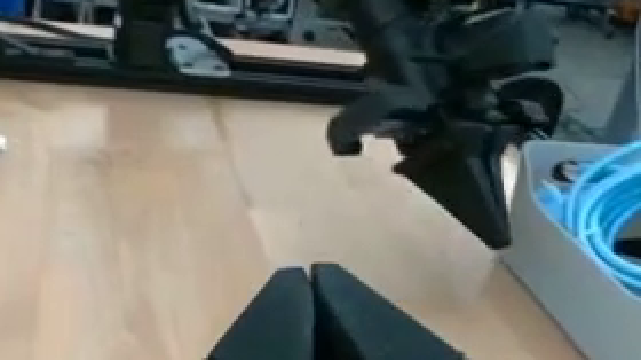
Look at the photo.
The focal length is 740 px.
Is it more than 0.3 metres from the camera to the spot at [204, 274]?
yes
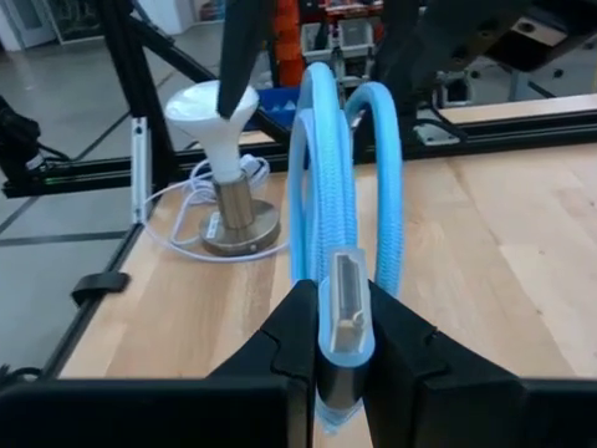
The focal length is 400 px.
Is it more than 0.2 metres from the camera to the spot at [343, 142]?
no
